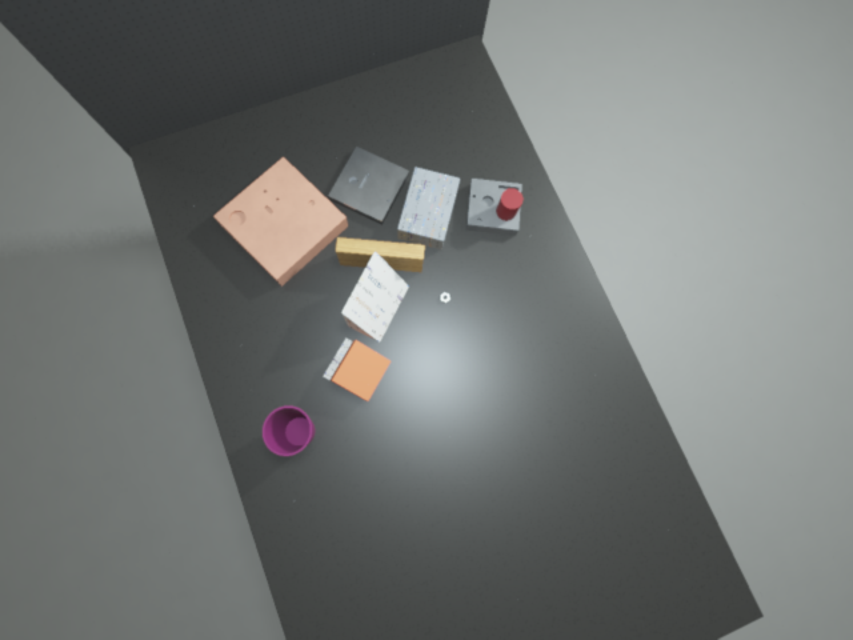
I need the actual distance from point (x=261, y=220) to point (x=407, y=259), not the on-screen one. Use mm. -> 291
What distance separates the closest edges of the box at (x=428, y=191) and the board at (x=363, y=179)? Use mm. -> 14
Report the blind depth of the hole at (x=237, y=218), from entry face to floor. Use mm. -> 7
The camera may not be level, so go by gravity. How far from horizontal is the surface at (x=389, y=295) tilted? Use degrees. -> 60
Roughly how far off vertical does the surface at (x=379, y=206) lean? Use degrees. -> 89
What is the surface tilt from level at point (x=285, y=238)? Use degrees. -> 0
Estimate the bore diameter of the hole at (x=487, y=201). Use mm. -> 24
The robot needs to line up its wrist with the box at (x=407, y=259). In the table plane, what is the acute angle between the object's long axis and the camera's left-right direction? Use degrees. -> 4
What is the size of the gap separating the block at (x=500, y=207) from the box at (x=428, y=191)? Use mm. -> 25
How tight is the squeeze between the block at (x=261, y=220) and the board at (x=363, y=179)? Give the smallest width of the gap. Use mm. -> 11
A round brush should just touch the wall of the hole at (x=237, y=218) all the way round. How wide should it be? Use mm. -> 32
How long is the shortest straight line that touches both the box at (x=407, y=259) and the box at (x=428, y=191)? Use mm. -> 29
